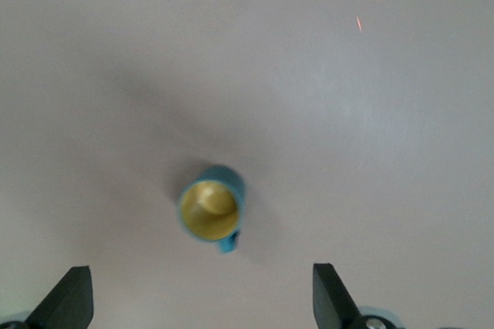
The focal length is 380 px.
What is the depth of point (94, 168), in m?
0.57
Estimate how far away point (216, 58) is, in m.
0.53
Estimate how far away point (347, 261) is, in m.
0.53
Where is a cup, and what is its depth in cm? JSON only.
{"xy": [211, 205], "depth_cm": 55.0}
